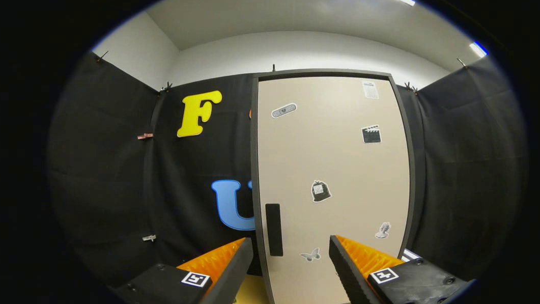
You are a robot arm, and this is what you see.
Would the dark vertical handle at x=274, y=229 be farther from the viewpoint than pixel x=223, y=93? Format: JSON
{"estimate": false}
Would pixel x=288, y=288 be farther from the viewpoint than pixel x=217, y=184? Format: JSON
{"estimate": false}
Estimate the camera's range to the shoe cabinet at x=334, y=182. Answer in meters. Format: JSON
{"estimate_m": 0.318}
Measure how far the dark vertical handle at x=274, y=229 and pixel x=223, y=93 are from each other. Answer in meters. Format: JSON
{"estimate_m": 0.851}
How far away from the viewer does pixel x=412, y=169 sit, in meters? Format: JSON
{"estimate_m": 0.273}
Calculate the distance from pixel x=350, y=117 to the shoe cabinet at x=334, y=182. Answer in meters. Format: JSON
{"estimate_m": 0.166}
